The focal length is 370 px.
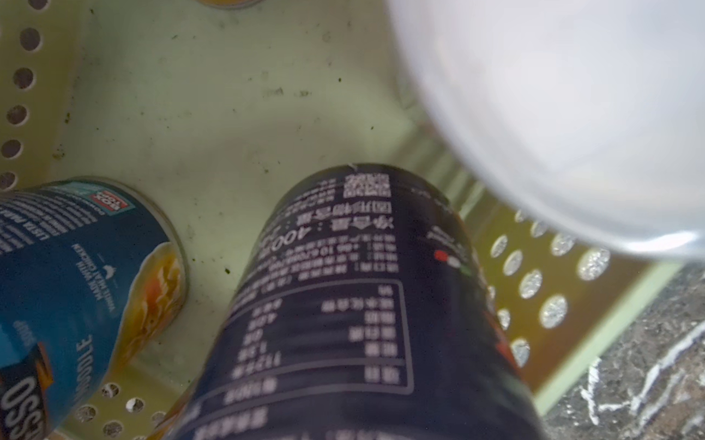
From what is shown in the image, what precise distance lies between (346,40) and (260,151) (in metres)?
0.06

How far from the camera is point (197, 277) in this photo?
0.18 metres

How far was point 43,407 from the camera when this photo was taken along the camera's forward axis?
4.36 inches

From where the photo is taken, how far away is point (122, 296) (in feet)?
0.47

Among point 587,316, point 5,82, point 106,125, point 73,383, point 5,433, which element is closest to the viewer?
point 587,316

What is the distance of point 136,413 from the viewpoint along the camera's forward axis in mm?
187

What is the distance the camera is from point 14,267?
0.11m

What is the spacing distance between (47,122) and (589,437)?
293 mm

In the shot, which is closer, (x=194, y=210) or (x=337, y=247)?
(x=337, y=247)

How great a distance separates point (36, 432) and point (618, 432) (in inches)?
9.53

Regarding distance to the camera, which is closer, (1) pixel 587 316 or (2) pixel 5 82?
(1) pixel 587 316

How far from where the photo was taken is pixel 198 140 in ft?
0.54

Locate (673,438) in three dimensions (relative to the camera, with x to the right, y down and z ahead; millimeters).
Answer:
(156, 99, 169)

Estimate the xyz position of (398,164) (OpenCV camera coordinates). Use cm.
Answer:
(1.9, -2.1, 15.6)

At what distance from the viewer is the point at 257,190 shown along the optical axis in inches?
6.59

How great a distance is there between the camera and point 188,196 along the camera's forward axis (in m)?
0.17

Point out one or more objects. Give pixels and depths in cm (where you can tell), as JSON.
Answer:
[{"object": "dark can", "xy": [350, 380]}, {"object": "blue can", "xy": [10, 295], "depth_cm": 10.7}]

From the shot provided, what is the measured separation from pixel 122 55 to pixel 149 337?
11.6 cm
